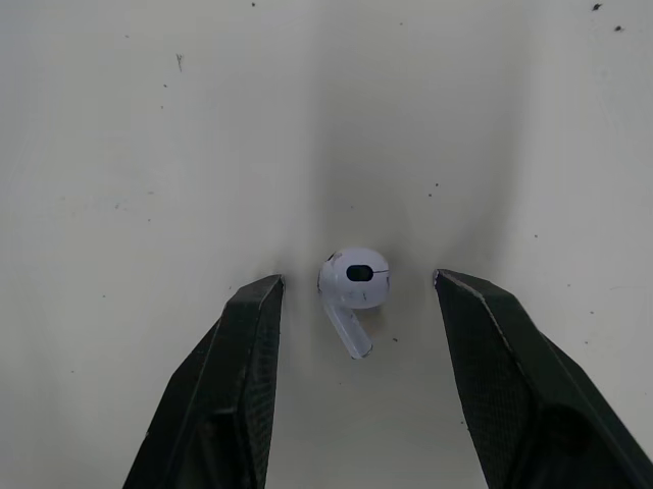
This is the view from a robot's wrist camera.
The earbud @ (352, 279) — depth? In cm, please. Round it. Tell me briefly. -> Depth: 10 cm.
Straight-line distance, pixel (74, 210) to the earbud @ (352, 279)? In cm, please. Round it. Tell me briefly. -> About 7 cm, straight-line.
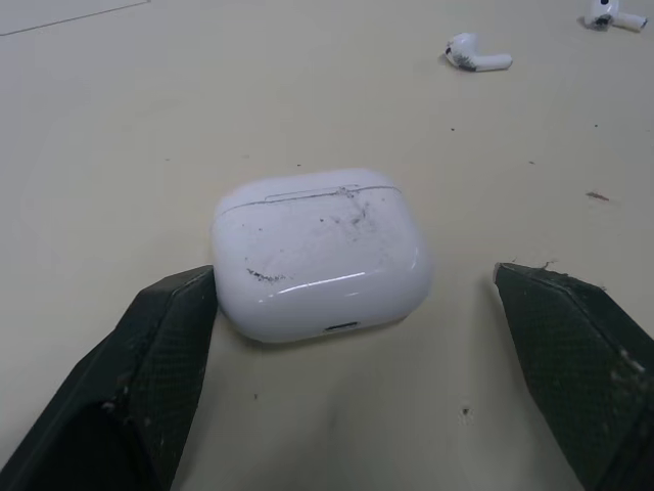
Pixel (472, 60) — depth? In cm, please. Round it. Tell me briefly. -> Depth: 18 cm.
Straight-line distance, pixel (315, 291) to pixel (280, 352)? In cm, please. Round it. Tell me briefly. -> About 2 cm, straight-line.
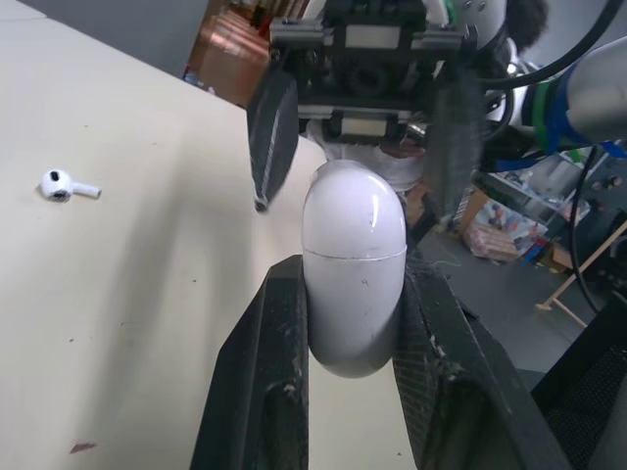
The glossy white earbud case @ (353, 284) — depth? In cm, please. Round it. Tell me briefly. -> Depth: 7 cm.
Straight-line distance, the glossy white earbud case @ (353, 284) to the smooth white rounded earbud case @ (353, 236)? In cm, please. Round it. Tell me briefly. -> About 1 cm, straight-line.
